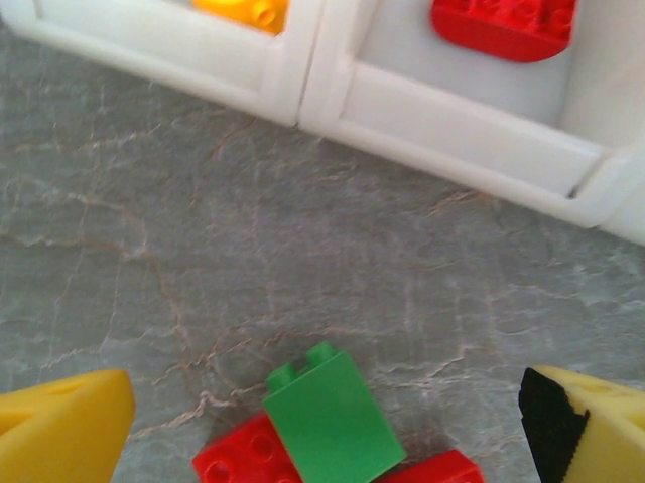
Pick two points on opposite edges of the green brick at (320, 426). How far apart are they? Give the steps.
Real size ≈ 3.2 cm
Endpoints: (285, 447), (372, 397)
Apparent size = √((372 − 285)² + (447 − 397)²) = 100 px
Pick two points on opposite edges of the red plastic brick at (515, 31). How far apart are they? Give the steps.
Real size ≈ 5.8 cm
Endpoints: (436, 31), (571, 31)
Apparent size = 571 − 436 = 135 px
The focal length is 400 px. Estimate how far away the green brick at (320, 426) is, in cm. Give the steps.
Distance from the camera = focal length × real size / apparent size = 400 × 3.2 / 100 = 12.8 cm
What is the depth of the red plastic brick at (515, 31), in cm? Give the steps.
Distance from the camera = focal length × real size / apparent size = 400 × 5.8 / 135 = 17.2 cm
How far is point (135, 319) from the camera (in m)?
0.160
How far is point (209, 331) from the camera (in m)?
0.160
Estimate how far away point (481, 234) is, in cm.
17.5
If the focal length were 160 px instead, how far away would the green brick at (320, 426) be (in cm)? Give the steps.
Distance from the camera = focal length × real size / apparent size = 160 × 3.2 / 100 = 5.1 cm
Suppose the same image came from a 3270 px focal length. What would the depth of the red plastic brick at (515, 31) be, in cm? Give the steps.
Distance from the camera = focal length × real size / apparent size = 3270 × 5.8 / 135 = 140.5 cm
